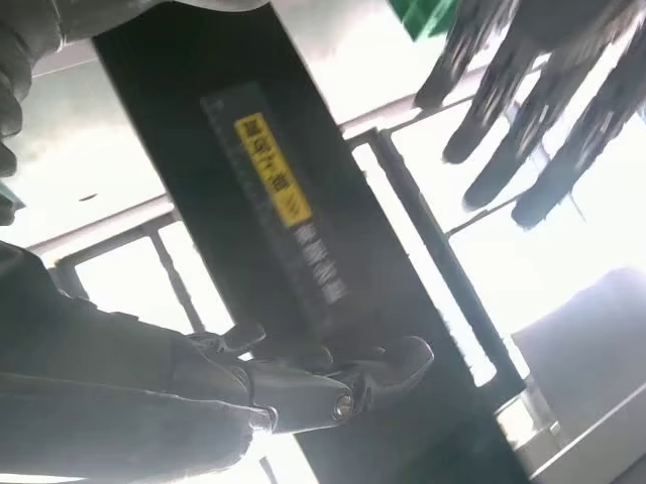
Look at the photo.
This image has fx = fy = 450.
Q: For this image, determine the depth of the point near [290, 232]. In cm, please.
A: roughly 31.5 centimetres
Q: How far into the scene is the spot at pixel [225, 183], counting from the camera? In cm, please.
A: roughly 32.0 centimetres
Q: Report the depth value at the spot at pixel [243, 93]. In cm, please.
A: roughly 33.5 centimetres
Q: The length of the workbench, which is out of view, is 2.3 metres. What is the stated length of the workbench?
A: The stated length of the workbench is 2.3 metres.
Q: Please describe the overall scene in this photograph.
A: Dark robotic fingers appear at the left and upper right of the view, around a long dark object that runs diagonally across the frame. The object bears a yellow label with dark characters and further pale lettering beside it. Behind it are bright, overexposed windows with dark frames, and a small patch of green is visible at the top.
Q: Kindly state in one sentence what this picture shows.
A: The picture shows dark mechanical fingers near a long dark object with a yellow label, set against brightly lit windows.
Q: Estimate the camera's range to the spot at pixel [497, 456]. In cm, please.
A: roughly 29.4 centimetres
